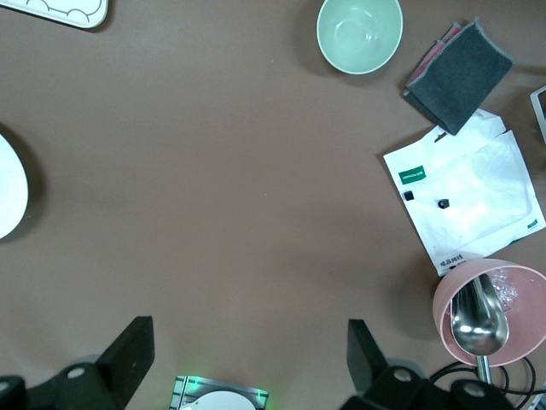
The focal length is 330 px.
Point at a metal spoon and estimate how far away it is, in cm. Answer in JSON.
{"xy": [480, 329], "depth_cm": 57.7}
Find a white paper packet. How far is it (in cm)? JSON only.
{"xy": [473, 168], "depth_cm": 56.4}
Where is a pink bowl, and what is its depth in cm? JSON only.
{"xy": [525, 318], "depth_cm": 58.9}
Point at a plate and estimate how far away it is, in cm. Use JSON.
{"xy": [14, 185], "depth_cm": 53.5}
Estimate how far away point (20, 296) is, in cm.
61.1
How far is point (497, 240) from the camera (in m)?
0.601
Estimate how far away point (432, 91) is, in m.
0.515
